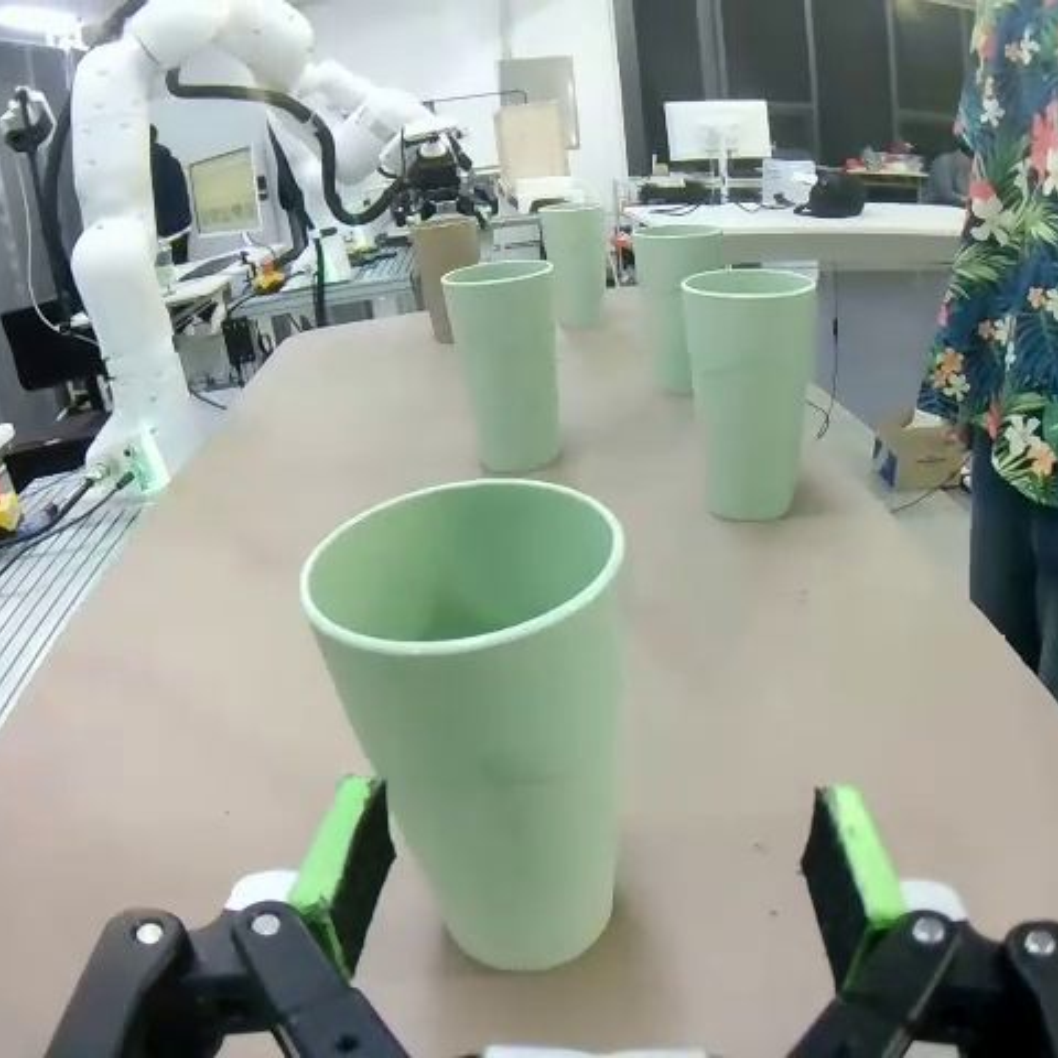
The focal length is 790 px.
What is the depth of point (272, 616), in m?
0.500
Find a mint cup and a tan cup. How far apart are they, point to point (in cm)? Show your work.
Mint cup: at (461, 605), depth: about 26.4 cm
Tan cup: at (446, 243), depth: about 96.0 cm
Gap across the image: about 43.5 cm
Depth gap = 96.0 - 26.4 = 69.6 cm
Total distance = sqrt(gap across the image^2 + depth gap^2) = sqrt(43.5^2 + 69.6^2) = 82.1 cm
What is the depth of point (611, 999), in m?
0.256
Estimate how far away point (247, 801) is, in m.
0.357
